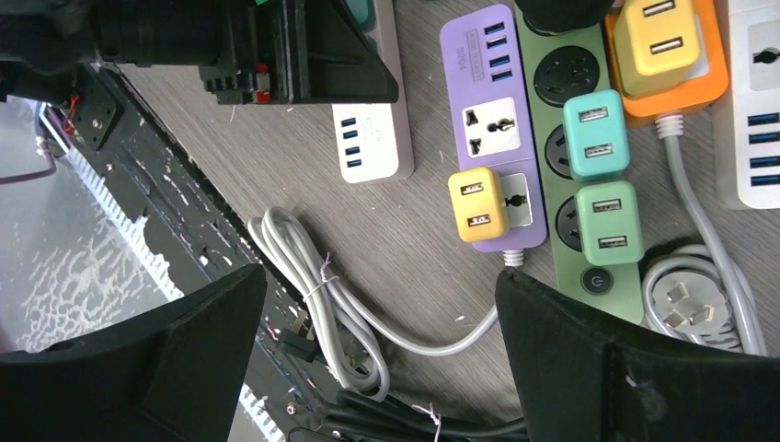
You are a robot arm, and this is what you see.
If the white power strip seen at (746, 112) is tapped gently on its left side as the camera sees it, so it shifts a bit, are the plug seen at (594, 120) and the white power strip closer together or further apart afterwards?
further apart
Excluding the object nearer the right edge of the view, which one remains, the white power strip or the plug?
the plug
